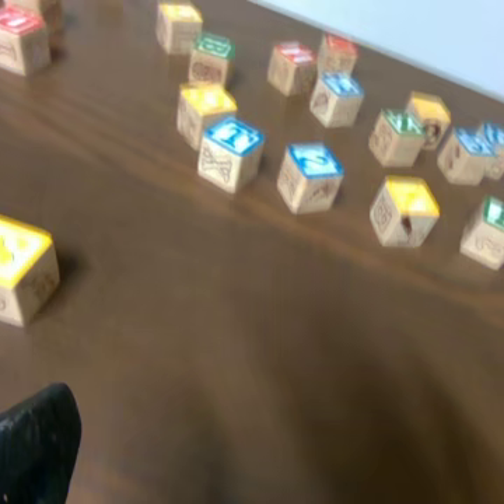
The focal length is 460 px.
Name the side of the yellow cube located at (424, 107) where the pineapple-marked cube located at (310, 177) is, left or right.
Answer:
left
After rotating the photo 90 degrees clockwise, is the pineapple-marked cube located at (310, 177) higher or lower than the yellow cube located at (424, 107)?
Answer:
higher
